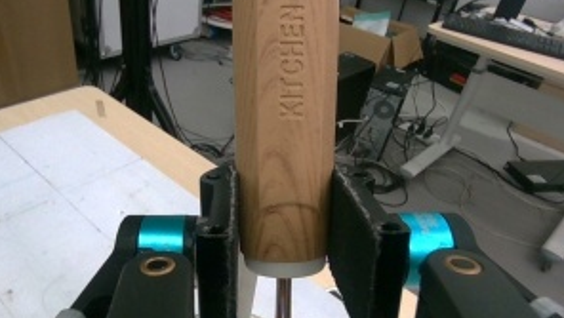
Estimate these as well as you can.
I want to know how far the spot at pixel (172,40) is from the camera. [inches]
around 95.3 in
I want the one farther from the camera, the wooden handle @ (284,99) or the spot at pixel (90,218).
the spot at pixel (90,218)
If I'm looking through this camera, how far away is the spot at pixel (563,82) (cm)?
around 126.7 cm
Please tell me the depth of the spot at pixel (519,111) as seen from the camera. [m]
around 1.720 m
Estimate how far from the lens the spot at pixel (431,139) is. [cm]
around 207.7 cm
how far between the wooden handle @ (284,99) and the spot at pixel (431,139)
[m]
around 2.104 m
